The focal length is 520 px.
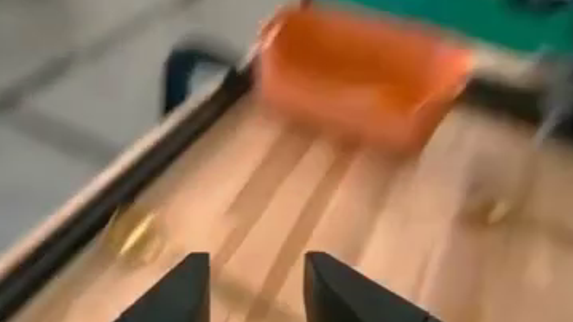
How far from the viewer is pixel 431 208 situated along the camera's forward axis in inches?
18.95

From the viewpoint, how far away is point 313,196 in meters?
0.467

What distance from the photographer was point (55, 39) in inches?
100.53

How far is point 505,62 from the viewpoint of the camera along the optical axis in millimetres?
742

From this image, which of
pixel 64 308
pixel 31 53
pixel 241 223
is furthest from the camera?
pixel 31 53

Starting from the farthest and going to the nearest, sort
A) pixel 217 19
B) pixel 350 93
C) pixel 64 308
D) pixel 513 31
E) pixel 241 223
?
1. pixel 217 19
2. pixel 513 31
3. pixel 350 93
4. pixel 241 223
5. pixel 64 308

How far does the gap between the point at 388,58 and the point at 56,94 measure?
74.81 inches

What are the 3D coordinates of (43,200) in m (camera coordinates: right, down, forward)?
(-0.807, 0.129, 1.625)

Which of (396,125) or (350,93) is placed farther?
(350,93)

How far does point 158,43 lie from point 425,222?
2.454 metres

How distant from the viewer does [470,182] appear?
0.524m

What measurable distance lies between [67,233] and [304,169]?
0.226m

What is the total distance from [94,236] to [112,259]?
0.026 m

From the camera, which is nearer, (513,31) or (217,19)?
(513,31)

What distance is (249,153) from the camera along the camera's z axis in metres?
0.502

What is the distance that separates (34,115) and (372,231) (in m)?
1.907

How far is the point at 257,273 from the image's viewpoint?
1.253ft

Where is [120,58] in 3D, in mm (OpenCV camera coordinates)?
(-822, -510, 2495)

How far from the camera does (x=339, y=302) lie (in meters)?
0.083

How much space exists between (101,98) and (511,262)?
203.6 centimetres

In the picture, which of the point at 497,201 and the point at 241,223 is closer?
the point at 241,223

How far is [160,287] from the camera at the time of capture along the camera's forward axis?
83 millimetres

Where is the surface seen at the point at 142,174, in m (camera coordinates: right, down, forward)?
(-0.123, 0.012, 0.432)
